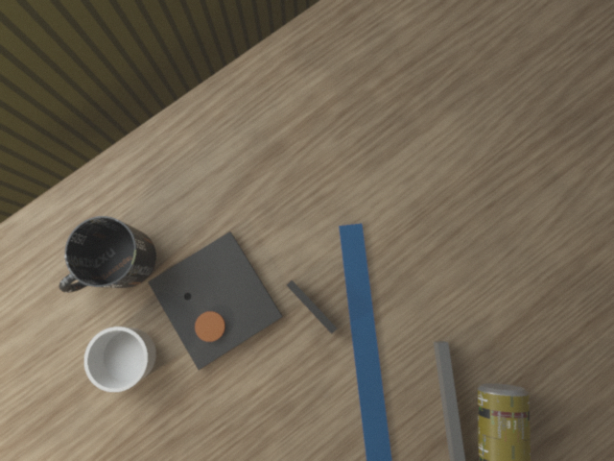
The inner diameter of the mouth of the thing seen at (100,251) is 73 millimeters.
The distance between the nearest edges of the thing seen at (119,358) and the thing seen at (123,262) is 44 millimeters.
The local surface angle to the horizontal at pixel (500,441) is 30°.
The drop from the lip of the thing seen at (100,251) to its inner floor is 68 millimeters.
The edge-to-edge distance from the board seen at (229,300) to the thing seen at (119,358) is 31 millimeters.
